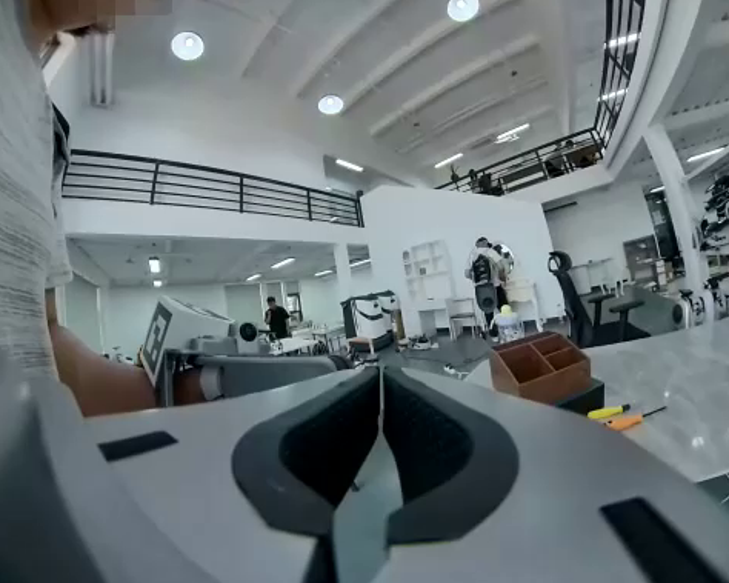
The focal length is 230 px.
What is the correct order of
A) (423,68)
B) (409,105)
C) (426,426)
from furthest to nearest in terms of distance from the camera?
1. (409,105)
2. (423,68)
3. (426,426)

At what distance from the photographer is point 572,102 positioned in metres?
2.72

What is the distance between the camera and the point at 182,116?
272.0cm

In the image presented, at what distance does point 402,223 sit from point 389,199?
722mm

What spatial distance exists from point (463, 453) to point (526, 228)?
14.016 ft

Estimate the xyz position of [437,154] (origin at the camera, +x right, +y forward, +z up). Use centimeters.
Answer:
(221.5, 606.2, 413.9)

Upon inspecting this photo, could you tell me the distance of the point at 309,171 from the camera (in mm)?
4509

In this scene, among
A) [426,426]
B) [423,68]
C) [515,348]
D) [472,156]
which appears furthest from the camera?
[472,156]

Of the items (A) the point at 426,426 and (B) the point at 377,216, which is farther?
(B) the point at 377,216

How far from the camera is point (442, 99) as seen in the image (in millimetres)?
4336

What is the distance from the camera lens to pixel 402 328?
4640mm

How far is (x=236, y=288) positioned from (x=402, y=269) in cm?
381.2

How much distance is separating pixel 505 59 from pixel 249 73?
17.937 ft

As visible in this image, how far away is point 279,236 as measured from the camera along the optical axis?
4.00 meters

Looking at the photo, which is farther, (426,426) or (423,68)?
(423,68)

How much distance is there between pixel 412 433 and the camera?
8.7 cm

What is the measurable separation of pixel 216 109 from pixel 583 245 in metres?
7.94

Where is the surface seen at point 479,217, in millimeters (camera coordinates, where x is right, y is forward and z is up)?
(2078, 3749, 1300)

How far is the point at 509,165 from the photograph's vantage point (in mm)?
4472

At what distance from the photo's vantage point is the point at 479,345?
10.827 feet

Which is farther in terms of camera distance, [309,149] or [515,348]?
[309,149]

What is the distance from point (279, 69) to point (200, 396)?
5796 millimetres

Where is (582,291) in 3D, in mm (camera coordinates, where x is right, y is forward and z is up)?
(4623, 3814, -170)
